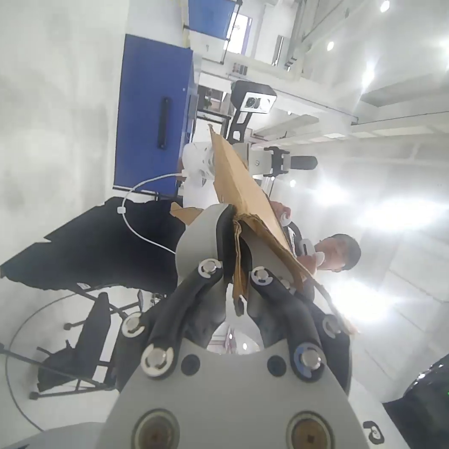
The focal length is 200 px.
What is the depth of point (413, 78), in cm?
377.0
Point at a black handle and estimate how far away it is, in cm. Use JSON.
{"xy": [166, 102], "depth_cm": 53.8}
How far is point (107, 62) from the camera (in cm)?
38.1
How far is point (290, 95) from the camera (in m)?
5.47
